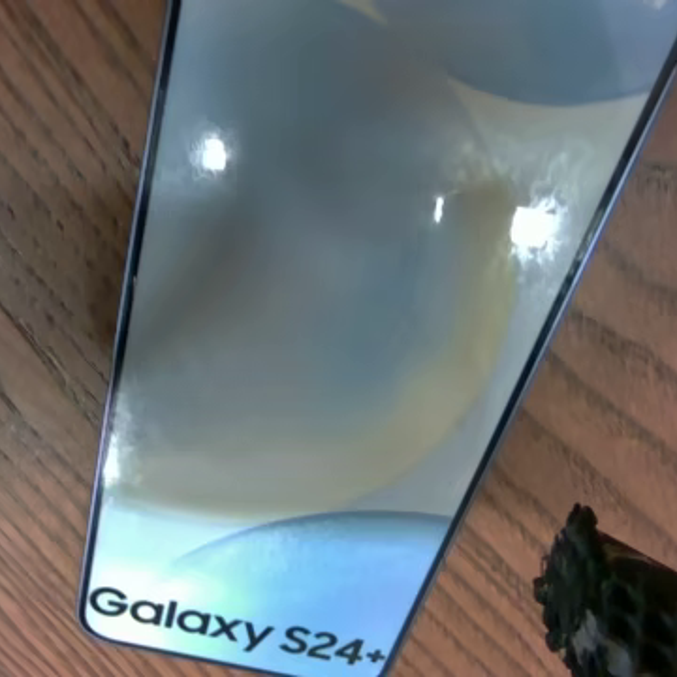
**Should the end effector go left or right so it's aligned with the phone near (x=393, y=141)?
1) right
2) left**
1) right

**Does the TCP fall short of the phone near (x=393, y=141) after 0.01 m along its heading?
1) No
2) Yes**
2) Yes

